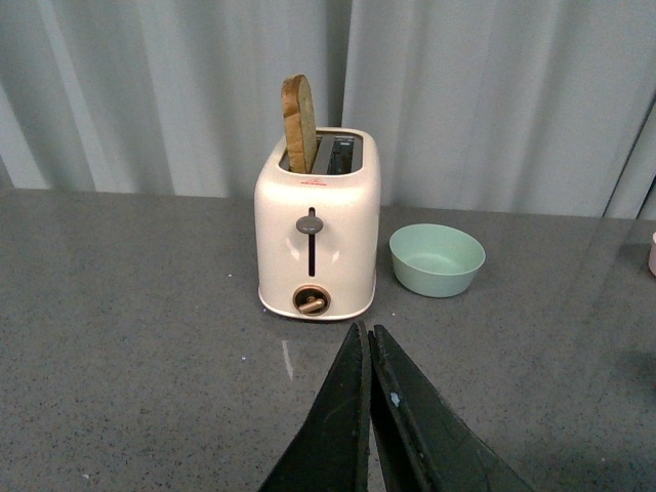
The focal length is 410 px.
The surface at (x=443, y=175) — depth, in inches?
The depth is 27.1 in.
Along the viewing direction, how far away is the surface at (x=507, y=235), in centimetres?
The camera is 65.5 cm from the surface at (x=507, y=235).
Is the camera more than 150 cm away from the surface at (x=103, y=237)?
no
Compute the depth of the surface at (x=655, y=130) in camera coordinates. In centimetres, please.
Approximately 61.8 cm.
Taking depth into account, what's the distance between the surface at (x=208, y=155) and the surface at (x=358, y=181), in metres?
It comes to 0.394 m.
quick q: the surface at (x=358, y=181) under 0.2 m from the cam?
no
